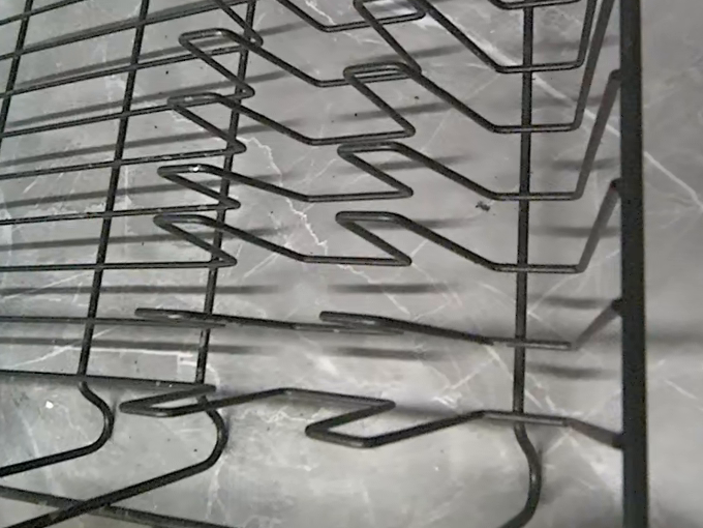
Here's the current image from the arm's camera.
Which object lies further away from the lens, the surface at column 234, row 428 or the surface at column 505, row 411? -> The surface at column 234, row 428, by depth.
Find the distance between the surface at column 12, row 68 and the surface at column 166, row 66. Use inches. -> Looks like 5 inches.
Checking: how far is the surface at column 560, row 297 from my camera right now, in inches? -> That's 10 inches.
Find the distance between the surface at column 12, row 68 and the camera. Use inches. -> I'd say 18 inches.
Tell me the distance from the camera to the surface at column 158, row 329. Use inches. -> Estimated at 15 inches.
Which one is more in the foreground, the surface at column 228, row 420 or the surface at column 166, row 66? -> The surface at column 228, row 420 sits closer.
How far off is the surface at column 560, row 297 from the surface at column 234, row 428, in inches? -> 6 inches or so.
